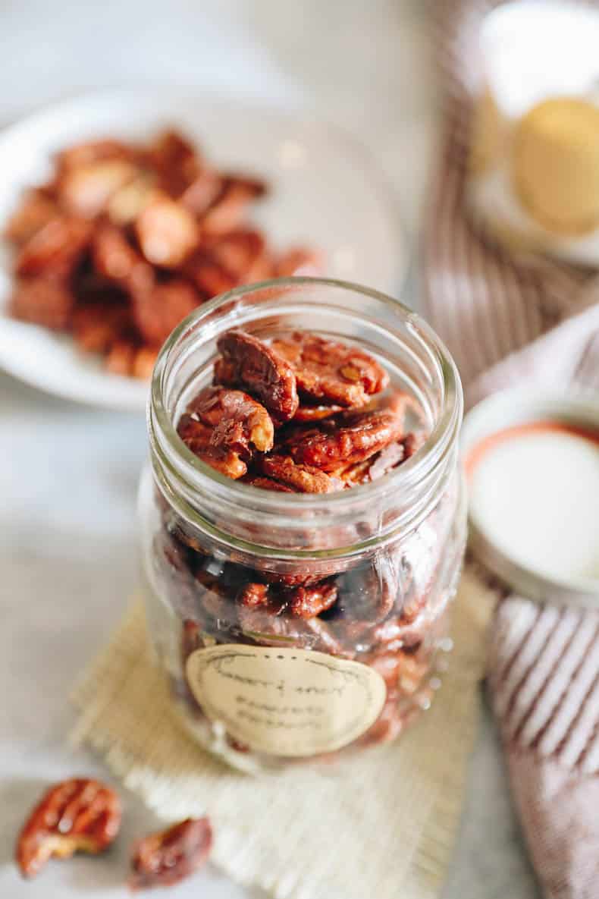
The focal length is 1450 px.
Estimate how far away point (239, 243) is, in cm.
61.5
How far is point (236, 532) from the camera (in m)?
0.378
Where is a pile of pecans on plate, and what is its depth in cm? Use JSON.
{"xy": [136, 246], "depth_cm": 60.5}
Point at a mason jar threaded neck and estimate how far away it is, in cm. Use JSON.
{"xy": [285, 510], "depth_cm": 36.3}
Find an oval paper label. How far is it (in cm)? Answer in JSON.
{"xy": [285, 696], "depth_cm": 41.0}
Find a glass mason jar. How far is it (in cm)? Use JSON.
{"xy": [301, 548], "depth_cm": 37.5}
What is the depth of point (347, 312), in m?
0.425
